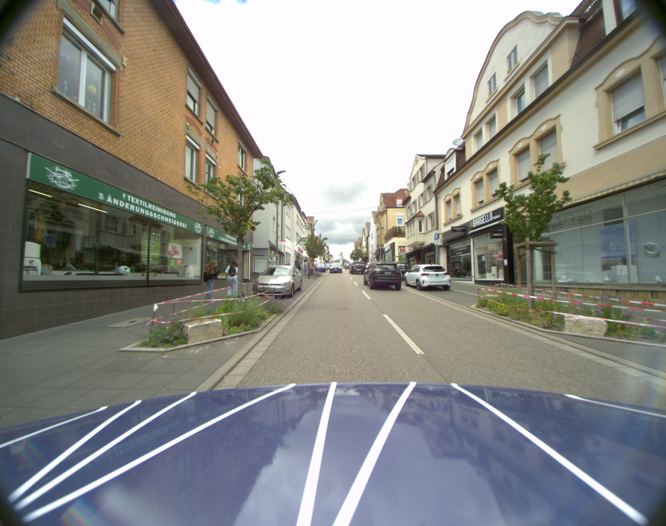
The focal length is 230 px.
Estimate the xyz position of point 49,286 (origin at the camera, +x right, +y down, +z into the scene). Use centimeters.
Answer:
(-641, 46, 526)

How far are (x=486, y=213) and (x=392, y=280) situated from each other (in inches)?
305

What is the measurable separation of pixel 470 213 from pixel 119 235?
737 inches

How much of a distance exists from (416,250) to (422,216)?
410 centimetres

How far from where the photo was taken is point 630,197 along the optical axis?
7.48 meters

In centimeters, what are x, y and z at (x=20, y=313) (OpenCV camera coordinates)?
(-635, 97, 473)

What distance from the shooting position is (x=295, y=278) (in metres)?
11.3

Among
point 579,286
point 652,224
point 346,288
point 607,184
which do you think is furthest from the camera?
point 346,288

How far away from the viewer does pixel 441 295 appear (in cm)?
1182

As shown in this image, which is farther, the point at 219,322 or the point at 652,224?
the point at 652,224

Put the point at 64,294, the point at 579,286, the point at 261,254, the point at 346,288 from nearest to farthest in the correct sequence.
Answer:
the point at 64,294
the point at 579,286
the point at 346,288
the point at 261,254

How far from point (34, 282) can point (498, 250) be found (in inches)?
824

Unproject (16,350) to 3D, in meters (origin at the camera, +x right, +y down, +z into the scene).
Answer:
(-5.91, 1.58, 4.35)

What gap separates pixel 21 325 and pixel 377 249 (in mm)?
53641

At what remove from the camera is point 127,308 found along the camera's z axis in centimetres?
712

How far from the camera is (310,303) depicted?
32.5 feet

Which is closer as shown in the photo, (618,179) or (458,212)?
(618,179)

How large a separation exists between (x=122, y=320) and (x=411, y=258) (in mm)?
27439

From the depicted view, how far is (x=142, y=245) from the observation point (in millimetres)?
8345

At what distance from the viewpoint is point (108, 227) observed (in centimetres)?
688

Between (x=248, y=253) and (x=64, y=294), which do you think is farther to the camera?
(x=248, y=253)

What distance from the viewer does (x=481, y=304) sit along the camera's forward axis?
7.93 metres

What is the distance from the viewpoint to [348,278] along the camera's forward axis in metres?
23.0
